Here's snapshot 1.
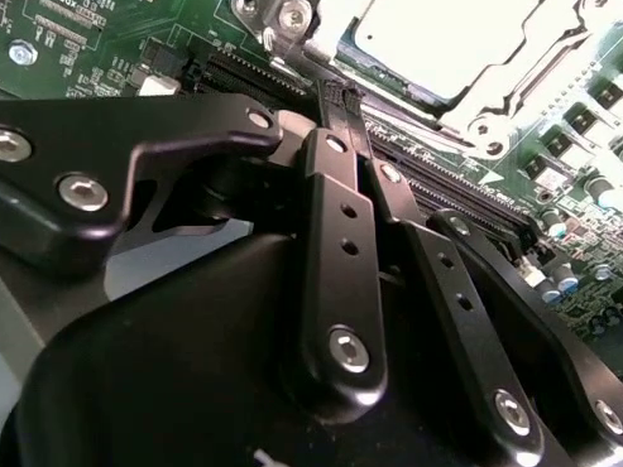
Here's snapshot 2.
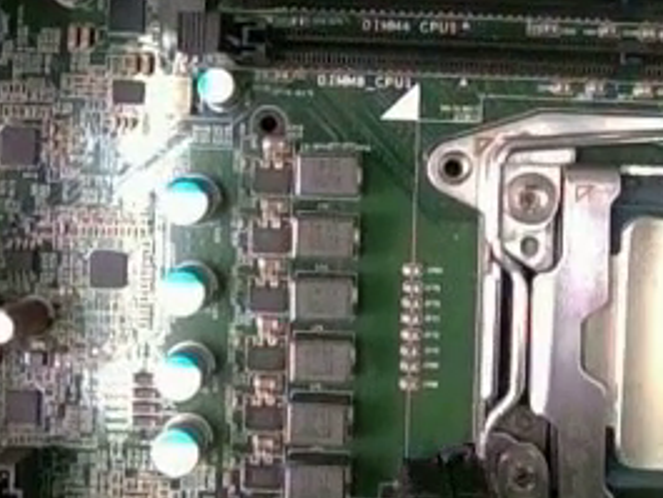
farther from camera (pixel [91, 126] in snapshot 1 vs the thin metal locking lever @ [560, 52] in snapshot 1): the thin metal locking lever @ [560, 52] in snapshot 1
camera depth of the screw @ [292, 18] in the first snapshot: 5 inches
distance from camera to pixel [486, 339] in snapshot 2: 7 inches
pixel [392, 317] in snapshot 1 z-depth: 4 inches
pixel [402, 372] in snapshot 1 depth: 3 inches
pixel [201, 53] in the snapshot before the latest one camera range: 5 inches
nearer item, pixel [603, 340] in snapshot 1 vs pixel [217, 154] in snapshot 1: pixel [217, 154] in snapshot 1
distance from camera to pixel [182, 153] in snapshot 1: 4 inches
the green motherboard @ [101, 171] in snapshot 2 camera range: 7 inches
